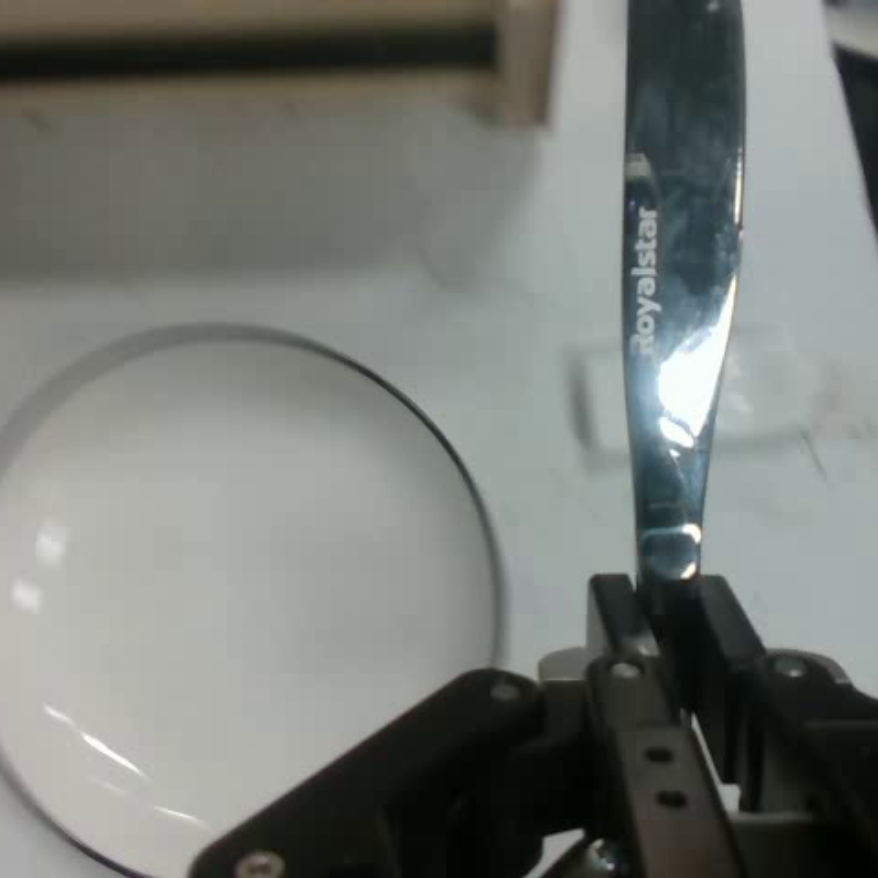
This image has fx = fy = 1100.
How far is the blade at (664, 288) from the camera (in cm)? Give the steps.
Actual size ~ 1.7 cm
Edges: (624, 288), (736, 290)
Apparent size = sqrt((736 - 624)**2 + (290 - 288)**2) = 112 px
Distance from the camera = focal length * actual size / apparent size = 1100 * 1.7 / 112 = 16.7 cm
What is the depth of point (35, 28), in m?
0.32
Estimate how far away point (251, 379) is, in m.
0.38
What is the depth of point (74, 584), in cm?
38.1
